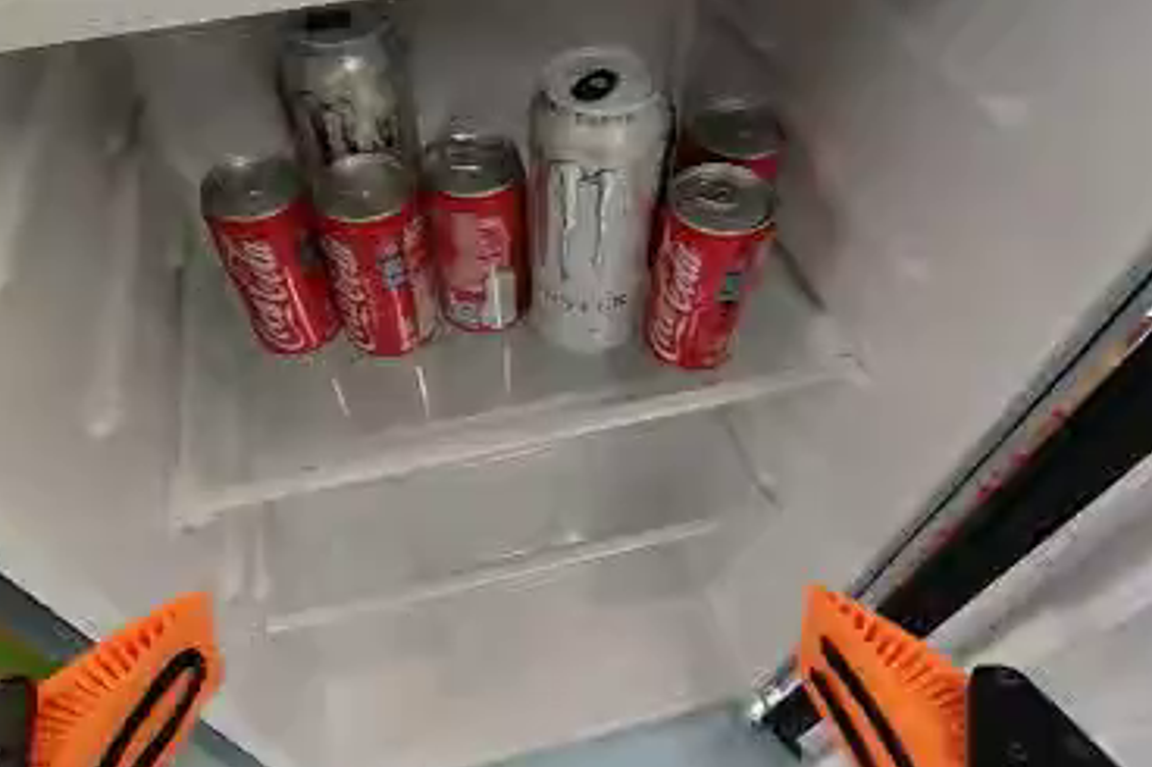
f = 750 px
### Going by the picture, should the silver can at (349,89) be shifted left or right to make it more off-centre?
left

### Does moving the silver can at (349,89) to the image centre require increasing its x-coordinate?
yes

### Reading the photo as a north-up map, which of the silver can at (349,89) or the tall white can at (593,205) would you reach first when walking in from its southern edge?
the tall white can

